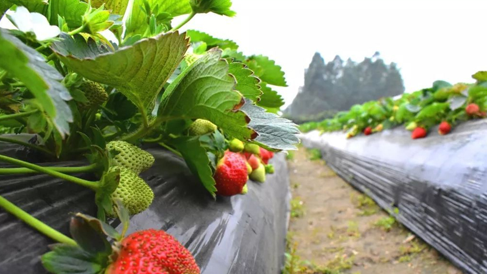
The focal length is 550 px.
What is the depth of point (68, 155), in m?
0.412
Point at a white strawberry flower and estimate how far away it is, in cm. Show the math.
Location: (33, 24)
Edge pixels: (7, 11), (58, 35)
Size in the image = √((58 − 7)² + (35 − 11)²) = 56 px
Physical size ≈ 2.8 cm
Distance from the camera = focal length × physical size ÷ size in the image = 550 × 2.8 ÷ 56 = 27.5 cm
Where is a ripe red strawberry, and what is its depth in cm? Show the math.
Location: (231, 174)
Edge pixels: (226, 195), (234, 152)
Size in the image = √((234 − 226)² + (195 − 152)²) = 44 px
Physical size ≈ 4.1 cm
Distance from the camera = focal length × physical size ÷ size in the image = 550 × 4.1 ÷ 44 = 51.2 cm
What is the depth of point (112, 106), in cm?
41.8
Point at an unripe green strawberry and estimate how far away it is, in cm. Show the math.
Location: (133, 192)
Edge pixels: (116, 167), (144, 209)
Size in the image = √((144 − 116)² + (209 − 167)²) = 50 px
Physical size ≈ 3.2 cm
Distance from the camera = focal length × physical size ÷ size in the image = 550 × 3.2 ÷ 50 = 35.2 cm
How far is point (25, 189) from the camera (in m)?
0.332
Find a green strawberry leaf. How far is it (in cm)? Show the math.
Location: (127, 64)
Edge pixels: (59, 57), (176, 67)
Size in the image = √((176 − 59)² + (67 − 57)²) = 117 px
Physical size ≈ 6.4 cm
Distance from the camera = focal length × physical size ÷ size in the image = 550 × 6.4 ÷ 117 = 30.1 cm
